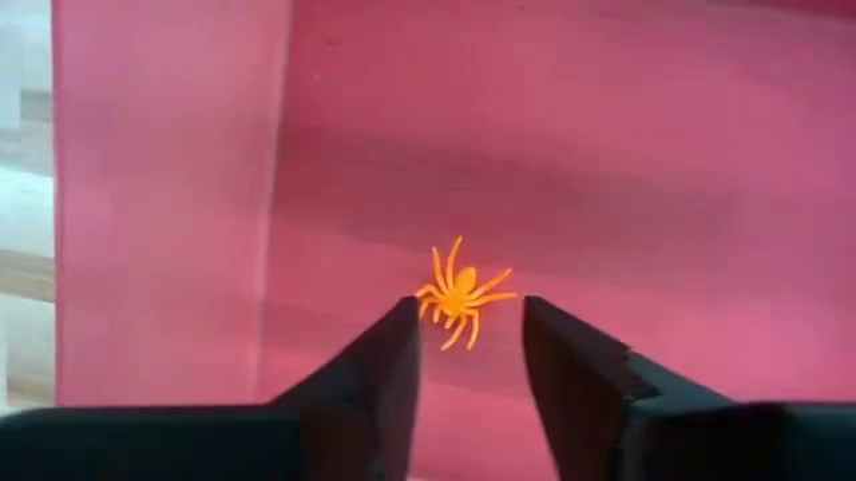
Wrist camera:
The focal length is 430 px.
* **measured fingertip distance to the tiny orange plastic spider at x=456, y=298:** 3.1 cm
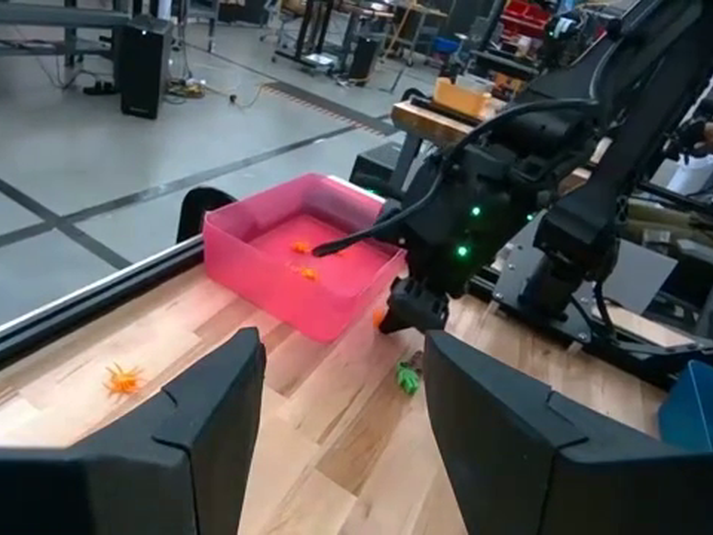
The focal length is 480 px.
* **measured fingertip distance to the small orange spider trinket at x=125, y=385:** 32.5 cm
